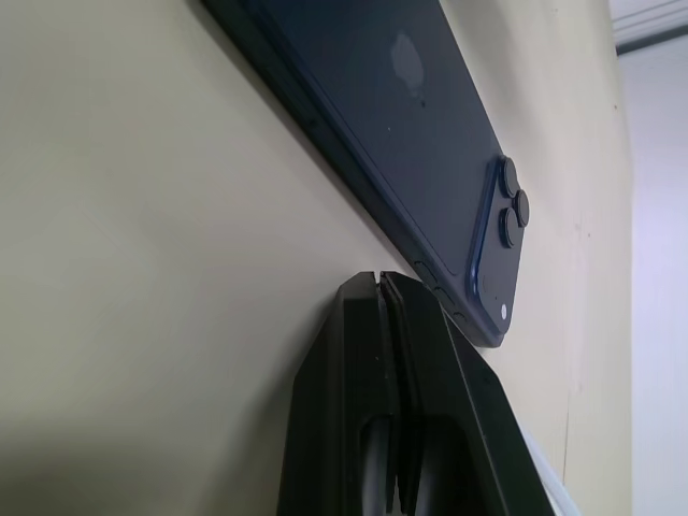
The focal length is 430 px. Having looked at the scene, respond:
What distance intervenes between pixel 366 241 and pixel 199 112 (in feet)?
0.17

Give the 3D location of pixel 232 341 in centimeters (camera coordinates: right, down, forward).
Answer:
(-1.9, 1.5, 7.5)

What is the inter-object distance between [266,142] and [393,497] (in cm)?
6.7

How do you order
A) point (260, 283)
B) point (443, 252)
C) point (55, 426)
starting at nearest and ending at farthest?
point (55, 426), point (260, 283), point (443, 252)

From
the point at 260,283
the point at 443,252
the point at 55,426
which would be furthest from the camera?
the point at 443,252

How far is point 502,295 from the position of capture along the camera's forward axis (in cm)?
15.7

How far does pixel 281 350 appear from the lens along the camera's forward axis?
8.3cm

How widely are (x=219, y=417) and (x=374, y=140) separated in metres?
0.07

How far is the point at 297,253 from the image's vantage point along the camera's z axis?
0.292 feet

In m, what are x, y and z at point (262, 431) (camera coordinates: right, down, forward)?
(-0.014, 0.032, 0.078)

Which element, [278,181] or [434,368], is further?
[278,181]

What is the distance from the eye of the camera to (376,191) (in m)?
0.10

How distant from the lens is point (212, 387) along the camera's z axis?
71mm

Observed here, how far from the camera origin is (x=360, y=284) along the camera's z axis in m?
0.10

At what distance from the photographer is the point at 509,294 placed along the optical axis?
162mm

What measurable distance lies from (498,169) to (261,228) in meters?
0.12

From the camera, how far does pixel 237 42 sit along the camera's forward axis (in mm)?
81

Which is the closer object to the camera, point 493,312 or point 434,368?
point 434,368

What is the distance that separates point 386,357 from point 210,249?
35 millimetres

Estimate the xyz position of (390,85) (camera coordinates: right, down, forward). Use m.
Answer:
(0.013, -0.043, 0.106)

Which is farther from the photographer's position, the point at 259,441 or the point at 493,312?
the point at 493,312

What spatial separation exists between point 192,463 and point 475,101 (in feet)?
0.49

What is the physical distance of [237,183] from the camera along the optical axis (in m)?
0.08
